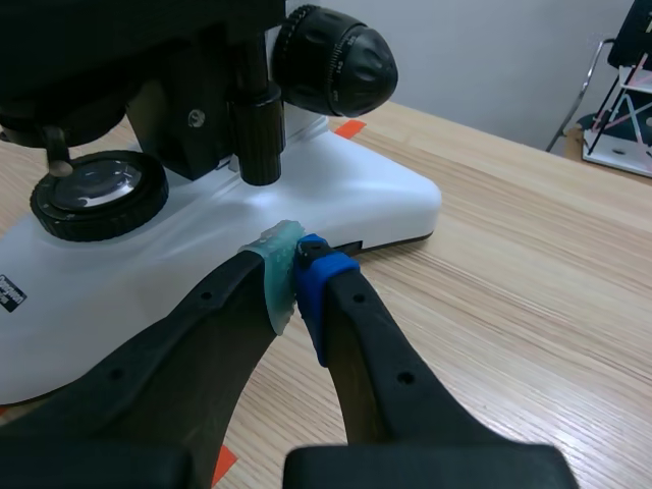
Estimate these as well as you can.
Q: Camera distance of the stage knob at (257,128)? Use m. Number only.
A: 0.182
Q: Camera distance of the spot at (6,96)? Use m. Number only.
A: 0.104
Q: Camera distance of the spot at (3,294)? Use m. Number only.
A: 0.190
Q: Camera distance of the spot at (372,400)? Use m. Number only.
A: 0.065
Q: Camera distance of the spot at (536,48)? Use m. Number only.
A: 1.055
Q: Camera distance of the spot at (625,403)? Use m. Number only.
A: 0.217
